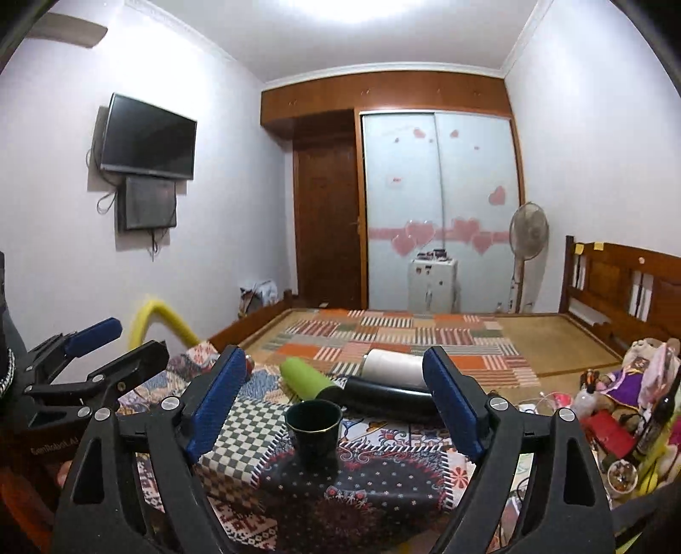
Input: What's the range from the camera to pixel (218,206)?
A: 1.88 m
B: 1.23 m
Output: A: 1.88 m
Input: Of pixel (335,493) and pixel (410,139), which has the smaller depth?
A: pixel (410,139)
B: pixel (335,493)
Output: B: pixel (335,493)
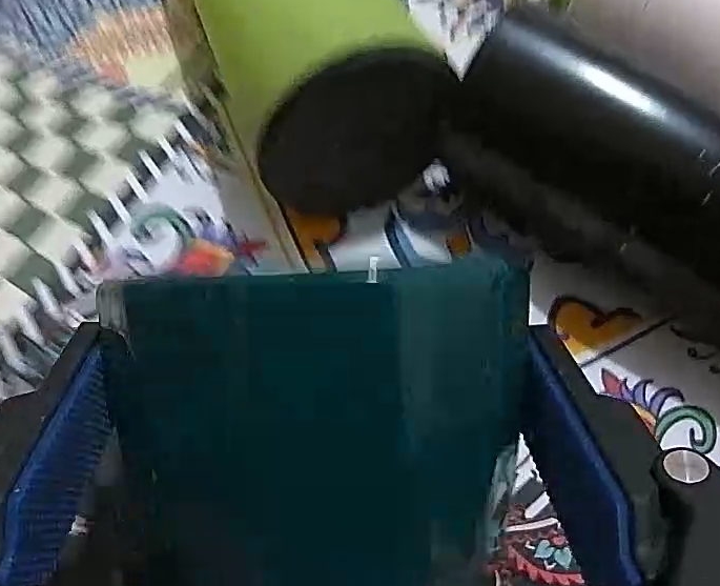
Input: What's the range from the camera to pixel (546,182)?
A: 0.18 m
B: 0.11 m
Output: A: 0.18 m
Input: Of pixel (331,562) and pixel (347,109), which has the smaller depth?
A: pixel (347,109)
B: pixel (331,562)
Output: B: pixel (331,562)
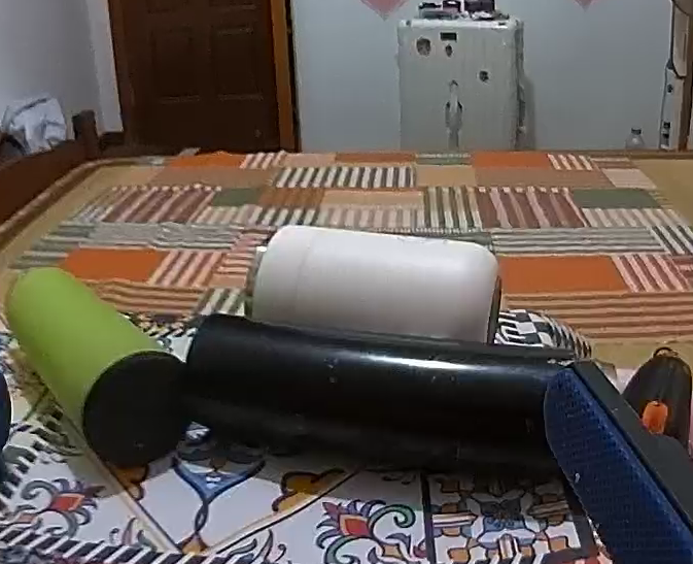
Input: What's the range from the camera to pixel (231,164)?
A: 2.92 m
B: 1.41 m
C: 0.69 m
Output: B: 1.41 m
Input: Of pixel (41,536) and pixel (258,456), which has the smaller depth?
A: pixel (41,536)
B: pixel (258,456)
Output: A: pixel (41,536)
